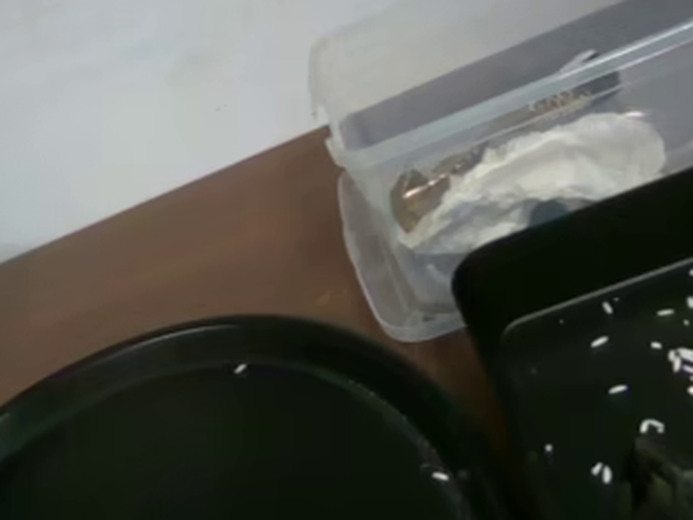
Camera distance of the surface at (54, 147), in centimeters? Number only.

60

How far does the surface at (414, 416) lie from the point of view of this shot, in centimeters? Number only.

32

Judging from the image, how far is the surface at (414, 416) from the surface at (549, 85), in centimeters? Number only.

15

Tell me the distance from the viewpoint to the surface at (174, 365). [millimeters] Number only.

413

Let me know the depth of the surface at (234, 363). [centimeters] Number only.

40

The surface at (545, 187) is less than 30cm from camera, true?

no

